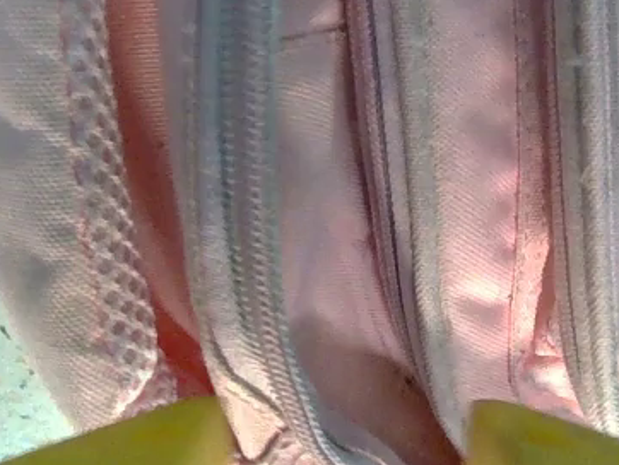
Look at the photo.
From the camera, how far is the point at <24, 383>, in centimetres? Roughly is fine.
17 centimetres.
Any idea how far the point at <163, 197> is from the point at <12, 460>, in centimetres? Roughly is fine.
5 centimetres.
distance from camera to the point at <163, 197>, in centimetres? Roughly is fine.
11 centimetres.
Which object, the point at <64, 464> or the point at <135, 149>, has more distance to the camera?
The point at <135, 149>.
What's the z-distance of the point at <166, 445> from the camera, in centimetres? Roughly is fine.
8 centimetres.
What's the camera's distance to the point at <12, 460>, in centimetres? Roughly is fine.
7 centimetres.
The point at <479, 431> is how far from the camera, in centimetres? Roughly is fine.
9 centimetres.
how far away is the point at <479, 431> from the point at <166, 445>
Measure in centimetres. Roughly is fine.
4 centimetres.
